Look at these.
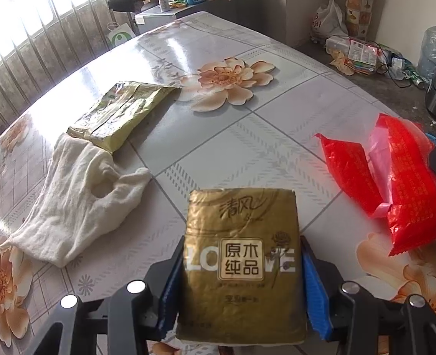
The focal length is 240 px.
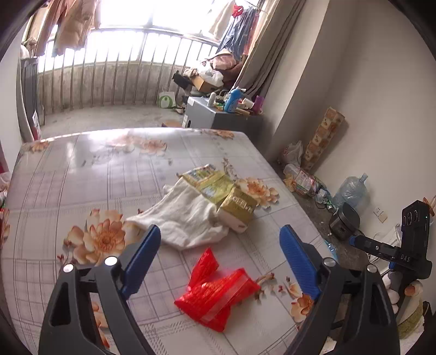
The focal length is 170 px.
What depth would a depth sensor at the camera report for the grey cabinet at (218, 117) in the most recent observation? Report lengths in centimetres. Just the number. 102.8
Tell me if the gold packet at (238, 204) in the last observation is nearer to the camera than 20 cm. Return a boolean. false
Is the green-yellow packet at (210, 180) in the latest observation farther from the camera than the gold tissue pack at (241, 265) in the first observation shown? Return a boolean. true
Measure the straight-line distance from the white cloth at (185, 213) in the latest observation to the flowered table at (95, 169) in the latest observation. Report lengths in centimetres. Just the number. 20.9
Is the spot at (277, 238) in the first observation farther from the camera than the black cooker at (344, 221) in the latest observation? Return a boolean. false
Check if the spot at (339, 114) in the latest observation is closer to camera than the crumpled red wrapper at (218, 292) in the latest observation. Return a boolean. false
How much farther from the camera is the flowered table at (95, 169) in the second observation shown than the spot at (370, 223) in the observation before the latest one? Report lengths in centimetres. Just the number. 14.6
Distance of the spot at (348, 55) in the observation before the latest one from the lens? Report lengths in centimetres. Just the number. 102.1
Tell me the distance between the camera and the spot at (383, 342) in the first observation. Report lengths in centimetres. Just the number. 7.9
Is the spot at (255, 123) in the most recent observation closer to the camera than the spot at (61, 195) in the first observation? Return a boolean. false
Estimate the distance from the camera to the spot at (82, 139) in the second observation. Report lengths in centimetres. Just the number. 31.5
